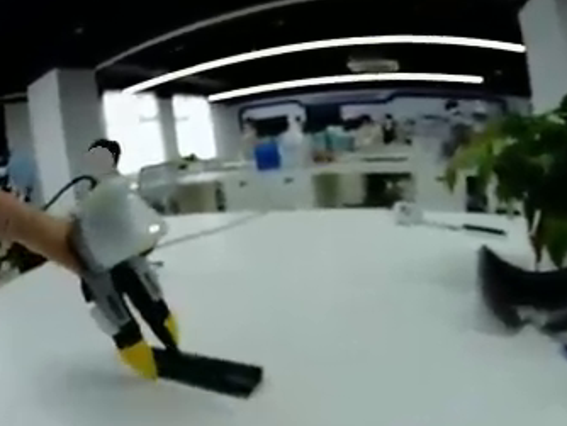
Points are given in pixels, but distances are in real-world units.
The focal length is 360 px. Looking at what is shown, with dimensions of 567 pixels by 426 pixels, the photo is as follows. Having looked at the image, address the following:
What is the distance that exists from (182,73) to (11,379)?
5.532 m

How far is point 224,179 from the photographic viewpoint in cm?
310.9

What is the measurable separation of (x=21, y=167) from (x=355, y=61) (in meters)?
4.812

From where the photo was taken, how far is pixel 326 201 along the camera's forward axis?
3.231 meters

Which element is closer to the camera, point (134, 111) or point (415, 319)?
point (415, 319)

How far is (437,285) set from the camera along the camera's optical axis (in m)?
0.518

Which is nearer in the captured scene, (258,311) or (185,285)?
(258,311)

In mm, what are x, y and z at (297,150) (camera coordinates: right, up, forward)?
(150, 639, 3606)

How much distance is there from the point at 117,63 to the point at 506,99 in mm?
5727

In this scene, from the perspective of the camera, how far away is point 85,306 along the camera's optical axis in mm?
554

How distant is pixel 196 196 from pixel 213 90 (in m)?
2.905

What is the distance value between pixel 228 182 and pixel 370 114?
3.331 m

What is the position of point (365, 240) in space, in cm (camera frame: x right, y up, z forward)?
(18.4, -5.6, 78.9)

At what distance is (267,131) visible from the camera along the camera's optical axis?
5.747m

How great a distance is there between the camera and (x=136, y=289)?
0.361 metres

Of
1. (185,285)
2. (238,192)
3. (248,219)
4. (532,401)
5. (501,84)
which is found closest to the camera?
(532,401)

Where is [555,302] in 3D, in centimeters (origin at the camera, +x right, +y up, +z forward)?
(35.3, -8.9, 35.4)

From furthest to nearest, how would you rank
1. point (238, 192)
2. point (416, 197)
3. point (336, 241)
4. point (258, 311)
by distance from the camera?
point (238, 192), point (416, 197), point (336, 241), point (258, 311)

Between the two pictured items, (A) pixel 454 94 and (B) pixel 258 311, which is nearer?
(B) pixel 258 311

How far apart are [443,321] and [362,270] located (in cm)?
21.1

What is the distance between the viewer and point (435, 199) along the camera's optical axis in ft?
8.350

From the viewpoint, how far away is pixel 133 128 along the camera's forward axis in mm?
5116

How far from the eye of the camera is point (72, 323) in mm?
486
